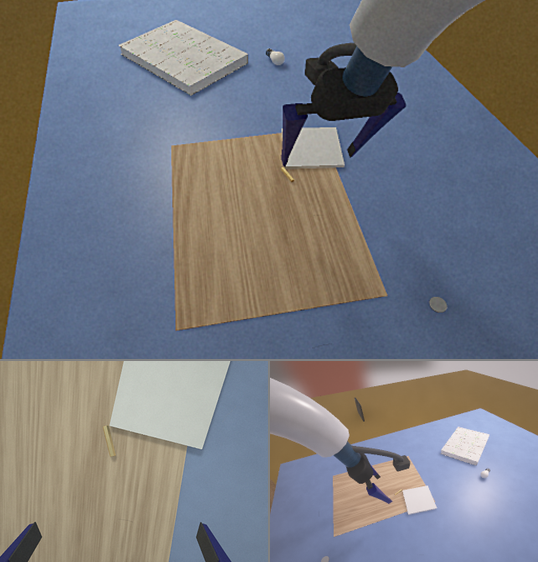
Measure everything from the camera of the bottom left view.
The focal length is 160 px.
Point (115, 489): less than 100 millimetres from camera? Nope.
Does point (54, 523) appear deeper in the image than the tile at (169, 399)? Yep.
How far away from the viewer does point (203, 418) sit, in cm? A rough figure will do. Approximately 15 centimetres.
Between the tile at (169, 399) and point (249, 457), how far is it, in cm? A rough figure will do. About 10 centimetres apart.
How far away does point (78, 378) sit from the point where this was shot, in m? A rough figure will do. Point (78, 378) sits about 0.16 metres away.
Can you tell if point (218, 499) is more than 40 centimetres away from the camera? Nope.
